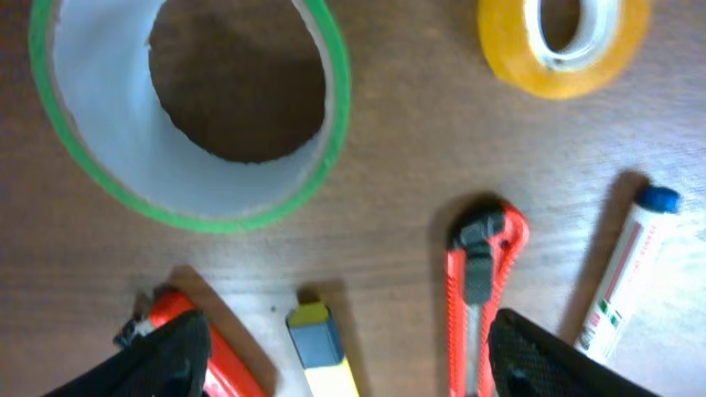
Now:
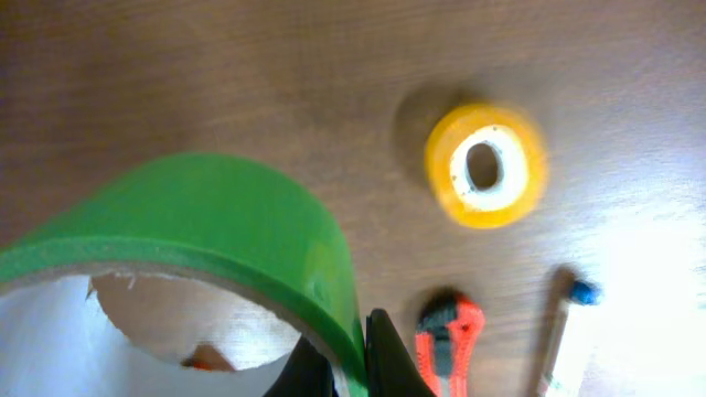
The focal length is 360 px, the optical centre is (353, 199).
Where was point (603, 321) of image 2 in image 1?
[672, 241]
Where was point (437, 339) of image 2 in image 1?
[471, 257]
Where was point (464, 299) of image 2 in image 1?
[509, 208]
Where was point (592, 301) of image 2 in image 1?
[673, 209]
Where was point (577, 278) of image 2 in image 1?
[653, 182]
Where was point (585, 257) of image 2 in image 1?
[664, 156]
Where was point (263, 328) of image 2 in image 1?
[256, 244]
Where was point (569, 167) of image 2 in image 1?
[668, 24]
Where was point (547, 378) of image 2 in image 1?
[602, 307]
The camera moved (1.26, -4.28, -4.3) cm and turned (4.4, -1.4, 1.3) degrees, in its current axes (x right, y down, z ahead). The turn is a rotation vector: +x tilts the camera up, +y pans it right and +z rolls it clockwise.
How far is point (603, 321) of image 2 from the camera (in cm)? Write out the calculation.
In image 1: (672, 241)
Lens distortion: small
With the camera's turn undone = (672, 241) rotated by (-4.4, 1.4, -1.3) degrees = (693, 263)
Disparity in x = 693 - 603 = 90 px
Pixels from centre = 693 - 353 = 340 px
Depth = (focal length * move right - pixels from centre * move ahead) / disparity = (360 * 1.26 - 340 * (-4.3)) / 90 = (453.6 - (-1462)) / 90 = 1915.6 / 90 = 21.3 cm
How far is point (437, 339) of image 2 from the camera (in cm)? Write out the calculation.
In image 1: (471, 257)
Lens distortion: small
With the camera's turn undone = (471, 257) rotated by (-4.4, 1.4, -1.3) degrees = (484, 284)
Disparity in y = 284 - 339 = -55 px
Pixels from centre = 284 - 199 = 85 px
Depth = (focal length * move down - pixels from centre * move ahead) / disparity = (360 * (-4.28) - 85 * (-4.3)) / (-55) = (-1540.8 - (-365.5)) / (-55) = -1175.3 / (-55) = 21.4 cm
